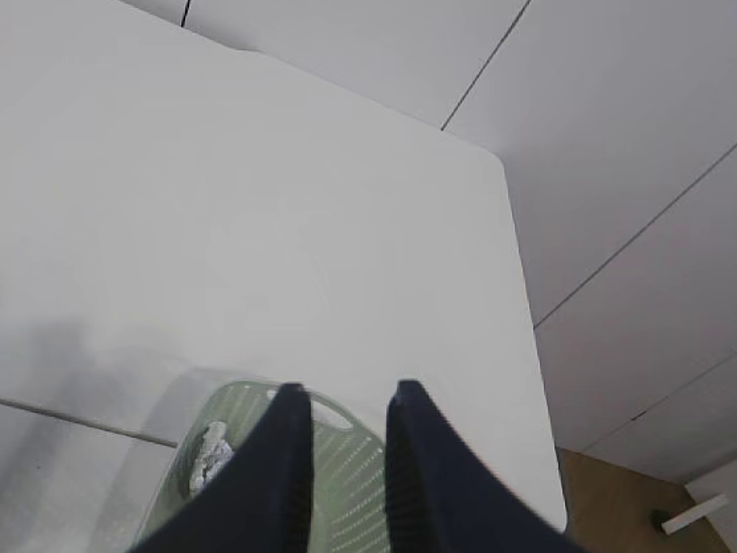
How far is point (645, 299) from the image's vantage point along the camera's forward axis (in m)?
1.231

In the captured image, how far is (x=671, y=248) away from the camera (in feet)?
3.712

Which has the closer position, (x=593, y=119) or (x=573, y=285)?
(x=593, y=119)

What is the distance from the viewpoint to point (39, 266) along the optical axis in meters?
0.548

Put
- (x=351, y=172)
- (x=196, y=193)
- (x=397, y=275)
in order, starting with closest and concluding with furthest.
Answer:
(x=196, y=193), (x=397, y=275), (x=351, y=172)

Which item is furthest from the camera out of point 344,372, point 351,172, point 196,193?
point 351,172

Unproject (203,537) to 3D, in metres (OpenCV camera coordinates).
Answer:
(-0.018, 0.028, 0.071)

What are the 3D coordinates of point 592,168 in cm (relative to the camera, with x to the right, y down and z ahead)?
(34.7, -16.8, 101.9)

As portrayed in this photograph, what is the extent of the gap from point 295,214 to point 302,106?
210mm

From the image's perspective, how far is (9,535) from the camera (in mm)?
421

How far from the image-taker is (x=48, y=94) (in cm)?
67.5

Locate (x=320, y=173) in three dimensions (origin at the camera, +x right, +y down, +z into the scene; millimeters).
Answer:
(-58, -125, 787)

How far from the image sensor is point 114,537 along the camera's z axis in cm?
44.6

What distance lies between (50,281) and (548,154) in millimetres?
735

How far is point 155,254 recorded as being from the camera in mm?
606

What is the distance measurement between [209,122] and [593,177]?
606 millimetres

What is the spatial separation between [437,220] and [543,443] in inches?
11.91

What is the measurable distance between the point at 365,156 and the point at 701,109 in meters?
0.488

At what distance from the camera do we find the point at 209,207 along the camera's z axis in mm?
674

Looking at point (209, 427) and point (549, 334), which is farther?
point (549, 334)

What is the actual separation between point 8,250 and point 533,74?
2.273ft

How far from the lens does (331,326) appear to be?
25.38 inches

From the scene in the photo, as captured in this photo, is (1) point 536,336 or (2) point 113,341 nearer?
(2) point 113,341
